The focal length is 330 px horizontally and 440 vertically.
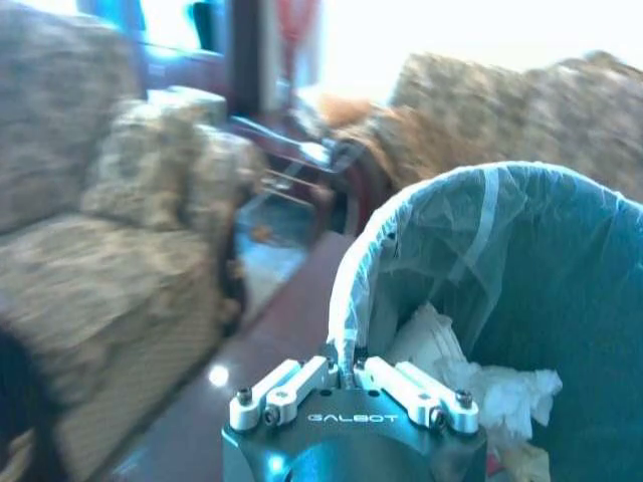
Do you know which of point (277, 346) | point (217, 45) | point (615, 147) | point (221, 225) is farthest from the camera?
point (217, 45)

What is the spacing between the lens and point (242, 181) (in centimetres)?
125.6

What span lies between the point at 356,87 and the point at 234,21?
0.897 metres

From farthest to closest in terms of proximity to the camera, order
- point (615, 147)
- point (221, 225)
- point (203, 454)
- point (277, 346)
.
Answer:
point (615, 147) > point (221, 225) > point (277, 346) > point (203, 454)

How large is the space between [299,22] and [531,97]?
1.514 meters

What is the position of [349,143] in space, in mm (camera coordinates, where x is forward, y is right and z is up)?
(1573, 119, 361)

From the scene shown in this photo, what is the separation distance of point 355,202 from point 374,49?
1.071 metres

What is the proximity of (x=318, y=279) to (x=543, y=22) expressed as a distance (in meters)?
1.772

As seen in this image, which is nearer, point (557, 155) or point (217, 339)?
point (217, 339)

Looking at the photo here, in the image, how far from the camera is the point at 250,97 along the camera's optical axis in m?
2.514

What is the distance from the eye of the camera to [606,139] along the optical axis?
1.564 metres

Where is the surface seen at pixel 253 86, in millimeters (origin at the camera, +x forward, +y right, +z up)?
(2518, -543, 904)

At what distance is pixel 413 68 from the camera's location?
1.874 meters

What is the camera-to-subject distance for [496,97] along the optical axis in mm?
1727

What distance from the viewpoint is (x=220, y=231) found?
1.180 meters

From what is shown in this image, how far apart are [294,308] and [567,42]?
6.289 feet

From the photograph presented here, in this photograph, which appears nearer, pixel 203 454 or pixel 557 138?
pixel 203 454

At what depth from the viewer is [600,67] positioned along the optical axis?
1.649m

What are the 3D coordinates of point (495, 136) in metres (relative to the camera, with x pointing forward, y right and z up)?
(1.745, 0.921, 0.431)

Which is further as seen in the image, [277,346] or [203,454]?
[277,346]

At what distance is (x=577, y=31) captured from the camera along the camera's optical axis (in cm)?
173.4

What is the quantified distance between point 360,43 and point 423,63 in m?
0.571

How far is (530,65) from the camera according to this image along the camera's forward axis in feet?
6.109
